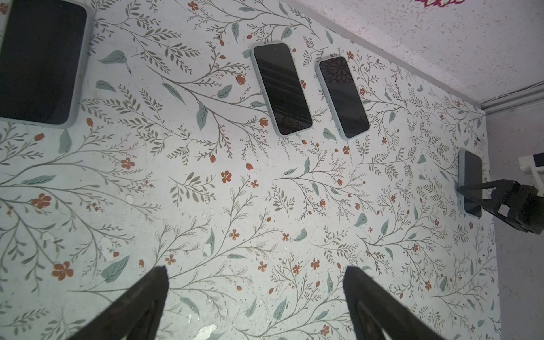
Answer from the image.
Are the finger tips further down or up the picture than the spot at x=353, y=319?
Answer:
Up
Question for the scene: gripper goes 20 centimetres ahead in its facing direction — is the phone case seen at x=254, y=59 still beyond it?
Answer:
Yep
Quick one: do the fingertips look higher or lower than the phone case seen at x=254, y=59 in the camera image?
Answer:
Lower
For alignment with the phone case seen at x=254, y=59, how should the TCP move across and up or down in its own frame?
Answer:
Right: 0.1 centimetres; up: 9.8 centimetres
